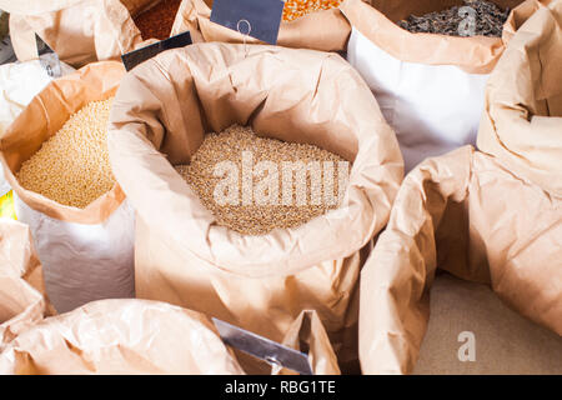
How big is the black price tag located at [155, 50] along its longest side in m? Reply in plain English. I'd guess 0.104 m.
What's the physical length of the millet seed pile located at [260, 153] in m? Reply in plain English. 0.239 m end to end.
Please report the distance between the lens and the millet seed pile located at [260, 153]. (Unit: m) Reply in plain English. Close to 1.145 m.
